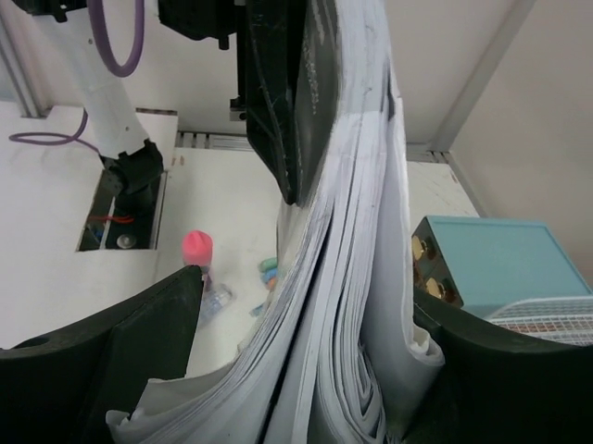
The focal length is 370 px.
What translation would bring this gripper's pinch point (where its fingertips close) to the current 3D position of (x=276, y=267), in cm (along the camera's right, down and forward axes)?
(-3.2, 5.5, 47.6)

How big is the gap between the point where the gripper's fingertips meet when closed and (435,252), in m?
0.465

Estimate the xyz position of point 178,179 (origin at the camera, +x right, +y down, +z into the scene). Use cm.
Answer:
(-24.5, -9.1, 74.6)

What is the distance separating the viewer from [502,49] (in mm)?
841

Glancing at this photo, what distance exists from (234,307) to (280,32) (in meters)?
0.456

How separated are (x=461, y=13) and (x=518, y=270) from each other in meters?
0.606

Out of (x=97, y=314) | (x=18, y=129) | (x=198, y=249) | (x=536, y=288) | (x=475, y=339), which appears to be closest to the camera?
(x=475, y=339)

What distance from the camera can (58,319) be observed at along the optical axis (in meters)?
0.521

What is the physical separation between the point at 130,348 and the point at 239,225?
616 millimetres

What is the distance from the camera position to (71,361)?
65 mm

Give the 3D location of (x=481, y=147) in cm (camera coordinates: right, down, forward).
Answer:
(45.0, -19.0, 89.4)

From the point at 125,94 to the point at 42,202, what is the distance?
28.7cm

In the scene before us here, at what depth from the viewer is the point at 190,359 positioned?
20.47 inches

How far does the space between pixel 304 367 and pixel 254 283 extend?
55.1 cm

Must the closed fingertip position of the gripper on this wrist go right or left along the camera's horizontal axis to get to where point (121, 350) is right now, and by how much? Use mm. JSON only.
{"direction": "left", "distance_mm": 35}

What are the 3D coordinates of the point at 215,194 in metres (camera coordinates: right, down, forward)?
(-0.167, -0.060, 0.737)

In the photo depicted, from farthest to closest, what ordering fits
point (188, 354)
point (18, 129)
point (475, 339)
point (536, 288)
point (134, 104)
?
1. point (134, 104)
2. point (18, 129)
3. point (536, 288)
4. point (188, 354)
5. point (475, 339)

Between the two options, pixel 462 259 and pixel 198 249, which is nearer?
pixel 198 249

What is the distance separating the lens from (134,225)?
25.65 inches

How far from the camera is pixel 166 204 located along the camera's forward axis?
698 mm

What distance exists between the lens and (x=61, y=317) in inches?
20.61

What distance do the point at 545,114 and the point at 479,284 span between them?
428mm

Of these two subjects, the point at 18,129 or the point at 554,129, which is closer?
the point at 554,129

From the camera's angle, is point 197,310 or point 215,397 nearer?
point 215,397

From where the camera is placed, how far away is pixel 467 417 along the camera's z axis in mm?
66

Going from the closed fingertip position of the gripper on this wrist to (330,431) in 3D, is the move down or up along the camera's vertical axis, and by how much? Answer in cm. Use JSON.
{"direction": "down", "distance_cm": 2.8}

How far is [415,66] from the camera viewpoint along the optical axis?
90.0cm
